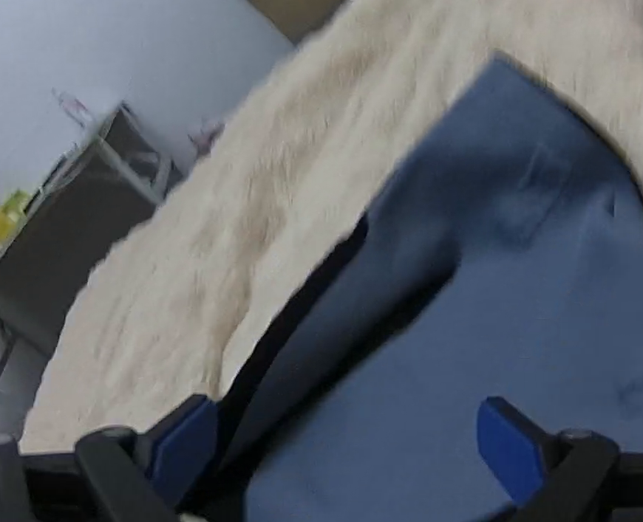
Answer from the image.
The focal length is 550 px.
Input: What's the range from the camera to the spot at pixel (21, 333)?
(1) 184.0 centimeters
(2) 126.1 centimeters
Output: 1
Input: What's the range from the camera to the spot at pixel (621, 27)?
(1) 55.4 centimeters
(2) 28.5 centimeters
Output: 2
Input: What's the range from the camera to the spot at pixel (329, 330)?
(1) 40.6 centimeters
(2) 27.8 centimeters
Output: 2
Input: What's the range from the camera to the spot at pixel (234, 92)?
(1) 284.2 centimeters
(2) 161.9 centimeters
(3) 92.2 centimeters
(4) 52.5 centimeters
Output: 2
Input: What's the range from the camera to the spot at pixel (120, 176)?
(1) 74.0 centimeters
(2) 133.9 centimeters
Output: 2
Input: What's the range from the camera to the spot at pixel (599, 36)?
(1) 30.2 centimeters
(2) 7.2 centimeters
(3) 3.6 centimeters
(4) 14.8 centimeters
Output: 1
